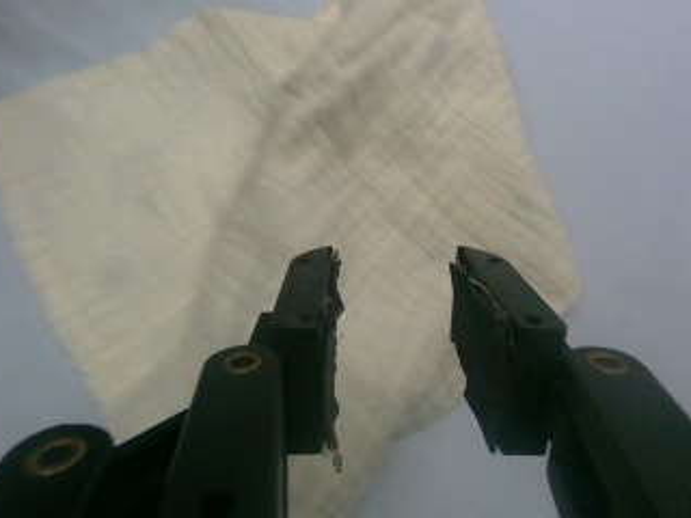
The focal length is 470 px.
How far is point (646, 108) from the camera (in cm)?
25.6
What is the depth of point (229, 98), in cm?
24.9
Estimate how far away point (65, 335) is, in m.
0.192
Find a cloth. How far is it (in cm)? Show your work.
Location: (266, 203)
Edges: (66, 349), (529, 158)
Span in pixels = √((529 − 66)² + (349 − 158)²) = 501 px
Real span ≈ 23.1 cm
Distance from the camera = focal length × real span / span in pixels = 470 × 23.1 / 501 = 21.7 cm
